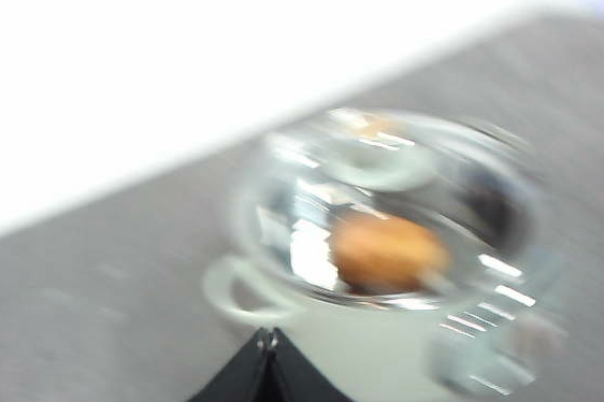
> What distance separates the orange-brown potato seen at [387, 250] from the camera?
39.2 centimetres
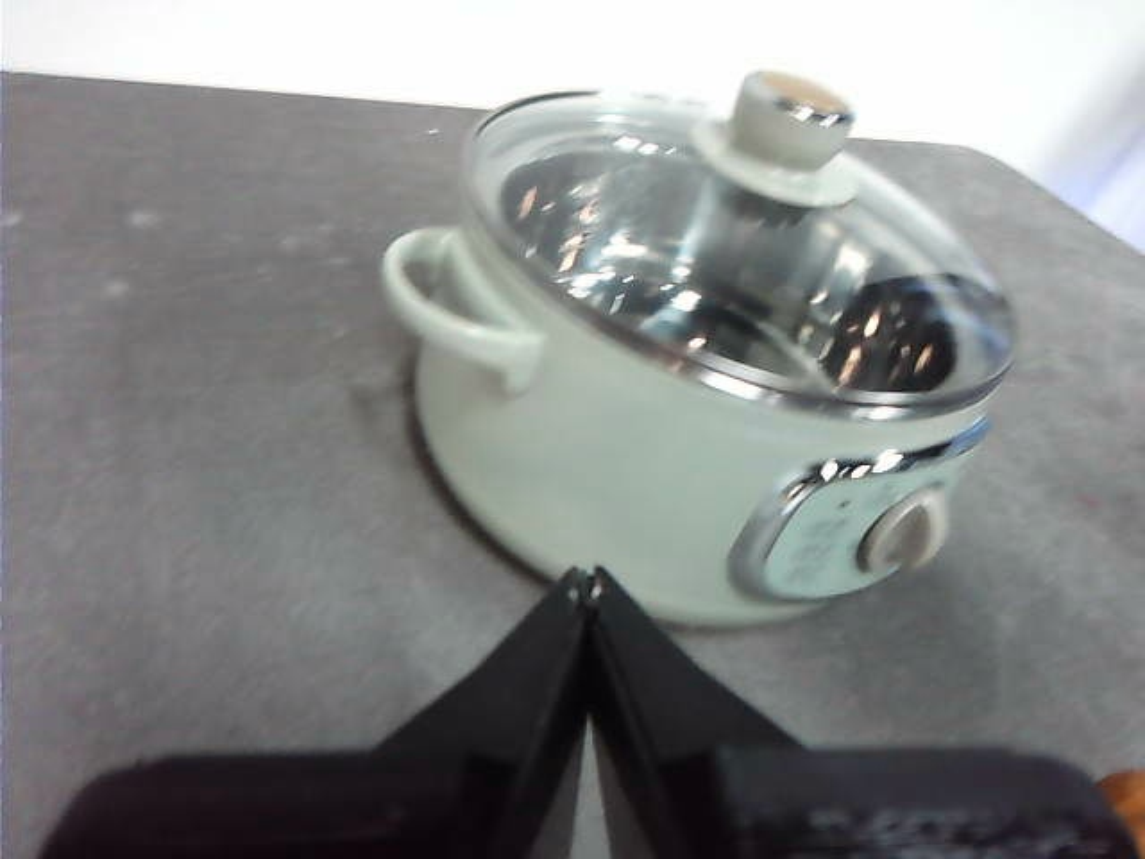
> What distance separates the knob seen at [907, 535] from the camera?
30.2 centimetres
